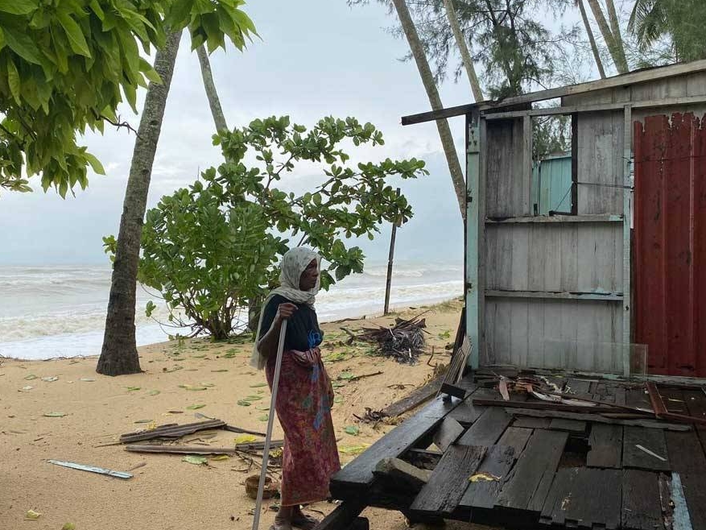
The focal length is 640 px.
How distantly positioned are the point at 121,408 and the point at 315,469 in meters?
4.40

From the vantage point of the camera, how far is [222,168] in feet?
38.3

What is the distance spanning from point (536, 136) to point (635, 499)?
1598 centimetres

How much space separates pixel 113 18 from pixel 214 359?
8.57 m

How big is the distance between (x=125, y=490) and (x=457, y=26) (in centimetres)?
1407

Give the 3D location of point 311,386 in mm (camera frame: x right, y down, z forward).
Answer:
(-269, 781, 4111)

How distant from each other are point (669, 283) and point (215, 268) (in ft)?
24.9

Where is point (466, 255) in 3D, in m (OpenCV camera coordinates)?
(1.17, -0.10, 6.55)

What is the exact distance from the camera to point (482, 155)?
6499 mm

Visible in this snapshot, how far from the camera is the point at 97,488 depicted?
5.07 metres

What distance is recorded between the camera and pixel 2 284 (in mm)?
32830

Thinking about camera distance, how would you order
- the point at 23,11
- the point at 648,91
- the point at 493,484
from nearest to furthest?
the point at 23,11, the point at 493,484, the point at 648,91

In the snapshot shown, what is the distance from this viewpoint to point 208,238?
11.0 m

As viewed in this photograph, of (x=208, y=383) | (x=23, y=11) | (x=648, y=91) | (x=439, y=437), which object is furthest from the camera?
(x=208, y=383)

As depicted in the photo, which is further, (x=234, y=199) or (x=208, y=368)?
(x=234, y=199)

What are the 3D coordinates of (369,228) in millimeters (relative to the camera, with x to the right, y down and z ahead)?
(325, -702, 12199)

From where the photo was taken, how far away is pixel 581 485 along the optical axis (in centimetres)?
333

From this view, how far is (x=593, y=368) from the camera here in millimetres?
6225

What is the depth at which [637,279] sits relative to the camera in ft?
19.9

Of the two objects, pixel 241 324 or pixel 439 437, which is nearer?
pixel 439 437

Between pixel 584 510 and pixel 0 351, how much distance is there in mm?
15447

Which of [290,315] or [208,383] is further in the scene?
[208,383]

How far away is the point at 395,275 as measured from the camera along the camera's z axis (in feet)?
169
